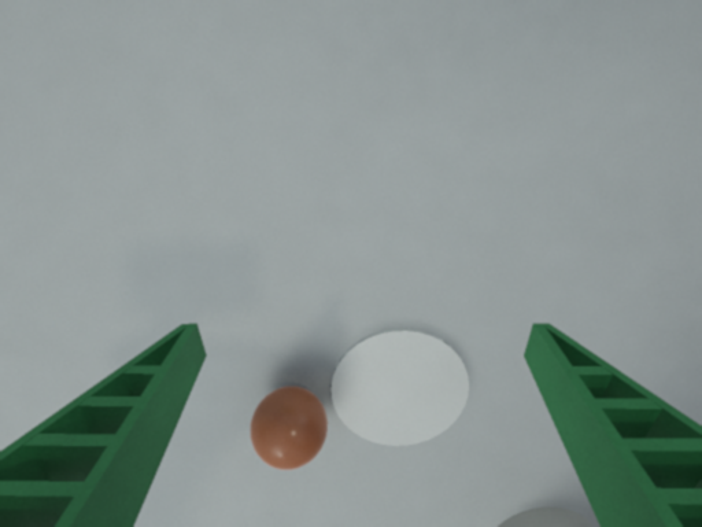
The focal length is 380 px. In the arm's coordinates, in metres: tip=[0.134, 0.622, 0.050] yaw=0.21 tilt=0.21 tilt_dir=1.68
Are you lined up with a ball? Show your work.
Ball: pixel (288, 427)
Spot straight below the gripper: (356, 216)
Gap right in the image ≈ -0.042 m
Gap up in the image ≈ -0.114 m
Image right, in the arm's axes = (cos(yaw), sin(yaw)) = (cos(0.21), sin(0.21)) = (0.978, 0.208)
Image up, in the arm's axes = (-sin(yaw), cos(yaw)) = (-0.208, 0.978)
Move = gap right × image right + gap up × image up = -0.042 × (0.978, 0.208) + (-0.114) × (-0.208, 0.978) = (-0.017, -0.120) m
New position = tip + move = (0.134, 0.622) + (-0.017, -0.120) = (0.117, 0.502) m
Length of the move = √((-0.017)² + (-0.120)²) = 0.121 m
Lined up (within 0.02 m)? 0.121 ≥ 0.02, so no
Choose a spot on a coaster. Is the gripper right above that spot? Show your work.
Coaster: pixel (399, 386)
Spot straight below the gripper: (356, 216)
Gap right in the image ≈ 0.028 m
Gap up in the image ≈ -0.115 m
Image right, in the arm's axes = (cos(yaw), sin(yaw)) = (cos(0.21), sin(0.21)) = (0.978, 0.208)
Image up, in the arm's axes = (-sin(yaw), cos(yaw)) = (-0.208, 0.978)
Move = gap right × image right + gap up × image up = 0.028 × (0.978, 0.208) + (-0.115) × (-0.208, 0.978) = (0.051, -0.107) m
New position = tip + move = (0.134, 0.622) + (0.051, -0.107) = (0.185, 0.515) m
Length of the move = √(0.051² + (-0.107)²) = 0.119 m
Lined up (within 0.02 m)? 0.119 ≥ 0.02, so no
